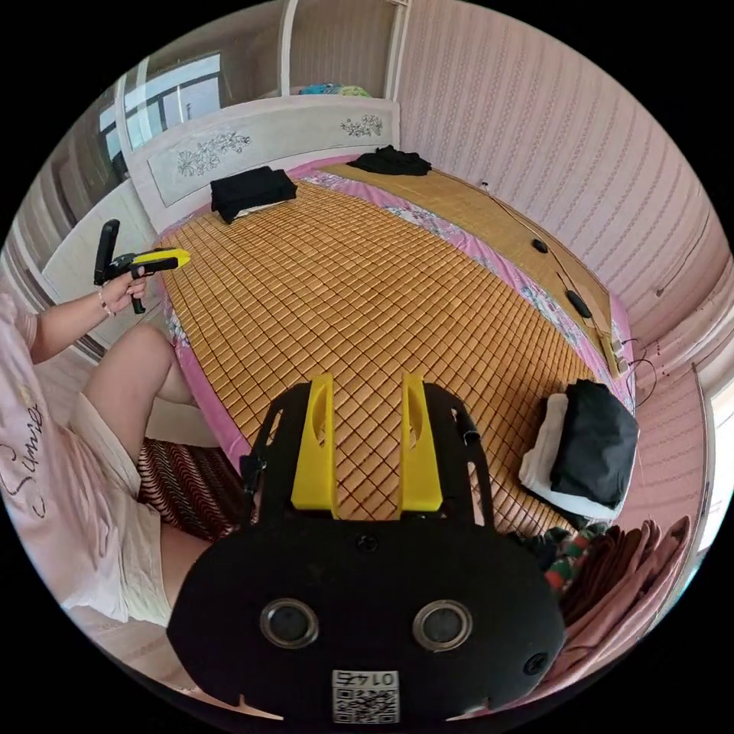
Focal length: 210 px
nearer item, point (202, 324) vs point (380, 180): Point (202, 324)
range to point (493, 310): 0.541 metres
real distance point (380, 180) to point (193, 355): 1.319 metres
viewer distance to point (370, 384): 0.416 metres
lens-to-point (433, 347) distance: 0.465 metres
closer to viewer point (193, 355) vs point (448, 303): Point (193, 355)
